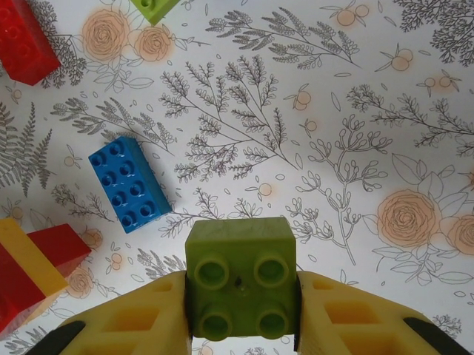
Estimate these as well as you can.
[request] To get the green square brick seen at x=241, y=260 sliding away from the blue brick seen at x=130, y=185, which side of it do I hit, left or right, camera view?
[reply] left
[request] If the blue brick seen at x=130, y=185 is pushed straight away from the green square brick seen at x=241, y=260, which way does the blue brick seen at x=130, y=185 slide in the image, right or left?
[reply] left
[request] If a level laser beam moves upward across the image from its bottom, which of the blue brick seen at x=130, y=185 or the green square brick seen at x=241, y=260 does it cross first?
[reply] the green square brick
